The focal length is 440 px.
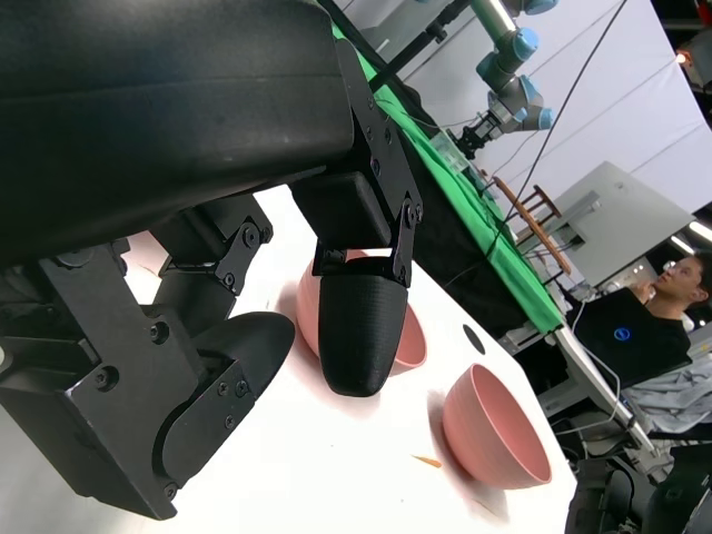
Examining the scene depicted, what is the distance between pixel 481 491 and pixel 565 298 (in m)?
1.793

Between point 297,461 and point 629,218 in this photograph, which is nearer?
point 297,461

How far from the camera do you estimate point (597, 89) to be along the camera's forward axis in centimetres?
222.3

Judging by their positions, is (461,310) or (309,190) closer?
(309,190)

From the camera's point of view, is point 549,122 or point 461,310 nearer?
point 461,310

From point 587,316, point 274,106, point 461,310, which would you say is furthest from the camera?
point 587,316

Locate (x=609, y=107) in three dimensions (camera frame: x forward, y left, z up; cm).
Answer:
(226.7, -128.0, 83.0)

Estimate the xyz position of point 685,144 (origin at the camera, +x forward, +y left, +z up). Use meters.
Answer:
(2.361, -1.751, 0.667)

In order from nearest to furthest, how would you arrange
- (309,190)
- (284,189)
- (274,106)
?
(274,106), (309,190), (284,189)

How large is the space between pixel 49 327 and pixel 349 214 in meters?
0.082

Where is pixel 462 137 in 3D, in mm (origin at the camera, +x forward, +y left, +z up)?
(1491, -339, 440)

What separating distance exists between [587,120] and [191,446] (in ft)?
8.686

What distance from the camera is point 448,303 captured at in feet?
2.504

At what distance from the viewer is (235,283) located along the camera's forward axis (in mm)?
141

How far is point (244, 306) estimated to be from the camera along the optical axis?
0.303 meters

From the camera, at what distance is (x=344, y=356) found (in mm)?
136

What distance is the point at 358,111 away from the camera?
119 millimetres

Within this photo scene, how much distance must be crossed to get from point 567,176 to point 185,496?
2.629 meters

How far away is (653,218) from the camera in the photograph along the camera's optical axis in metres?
1.562

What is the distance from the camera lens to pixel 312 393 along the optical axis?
0.302 metres

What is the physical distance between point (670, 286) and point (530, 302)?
0.952 m

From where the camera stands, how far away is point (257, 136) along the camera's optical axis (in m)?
0.074

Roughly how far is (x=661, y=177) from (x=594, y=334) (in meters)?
1.248
